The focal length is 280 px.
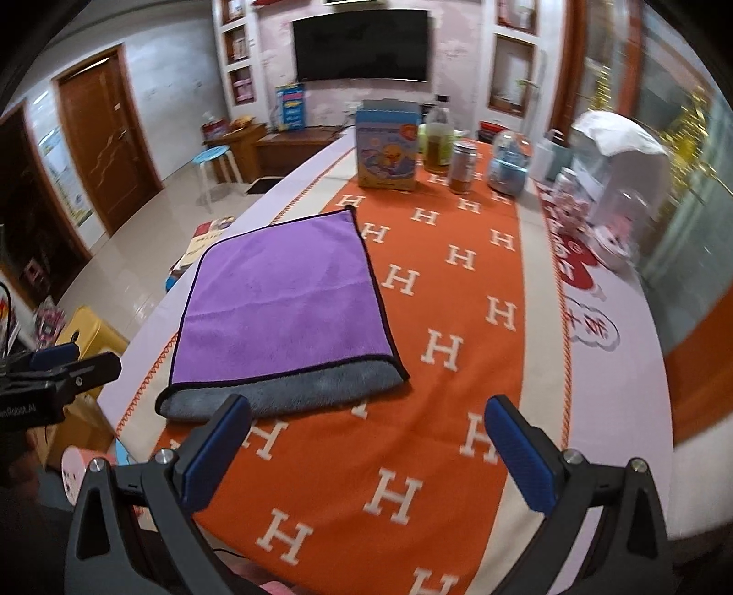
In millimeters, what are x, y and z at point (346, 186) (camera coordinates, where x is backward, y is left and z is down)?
(-566, 48, -279)

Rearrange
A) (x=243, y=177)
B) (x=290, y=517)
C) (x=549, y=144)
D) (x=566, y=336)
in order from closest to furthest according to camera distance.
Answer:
(x=290, y=517)
(x=566, y=336)
(x=549, y=144)
(x=243, y=177)

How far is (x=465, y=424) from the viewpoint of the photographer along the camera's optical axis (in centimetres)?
26.8

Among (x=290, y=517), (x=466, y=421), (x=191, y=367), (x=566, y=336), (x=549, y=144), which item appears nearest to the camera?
(x=290, y=517)

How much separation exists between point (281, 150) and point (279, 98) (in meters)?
0.552

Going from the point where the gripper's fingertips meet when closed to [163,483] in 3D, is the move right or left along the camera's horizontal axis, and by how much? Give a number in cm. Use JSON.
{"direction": "left", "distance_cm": 5.9}

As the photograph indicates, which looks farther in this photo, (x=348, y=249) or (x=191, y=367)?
(x=348, y=249)

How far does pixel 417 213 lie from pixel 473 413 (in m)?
0.371

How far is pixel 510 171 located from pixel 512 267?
0.281 m

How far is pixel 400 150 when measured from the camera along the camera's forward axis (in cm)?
47.9

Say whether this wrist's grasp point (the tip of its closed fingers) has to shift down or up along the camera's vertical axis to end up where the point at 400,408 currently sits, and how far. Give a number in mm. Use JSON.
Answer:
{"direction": "down", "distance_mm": 62}

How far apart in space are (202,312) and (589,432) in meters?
0.548

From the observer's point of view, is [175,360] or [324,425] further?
[175,360]

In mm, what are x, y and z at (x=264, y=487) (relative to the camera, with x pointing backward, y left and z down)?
(-229, 104, 173)

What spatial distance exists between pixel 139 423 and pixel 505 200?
2.590 feet

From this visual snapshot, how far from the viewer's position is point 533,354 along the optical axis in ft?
1.035

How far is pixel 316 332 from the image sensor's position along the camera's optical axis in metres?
0.338

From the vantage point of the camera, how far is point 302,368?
30.2 cm

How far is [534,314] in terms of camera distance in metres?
0.353

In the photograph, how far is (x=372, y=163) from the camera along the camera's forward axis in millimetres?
512

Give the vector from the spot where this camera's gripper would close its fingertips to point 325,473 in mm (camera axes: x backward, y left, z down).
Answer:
(-112, 42, 119)

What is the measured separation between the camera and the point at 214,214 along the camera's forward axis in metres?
1.928

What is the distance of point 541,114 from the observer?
1.243 m

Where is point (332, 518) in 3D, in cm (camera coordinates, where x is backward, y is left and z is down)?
(-21.3, 3.4, 19.2)

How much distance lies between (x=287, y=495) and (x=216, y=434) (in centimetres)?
19.9

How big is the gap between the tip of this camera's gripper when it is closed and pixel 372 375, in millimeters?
163

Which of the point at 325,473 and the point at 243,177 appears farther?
the point at 243,177
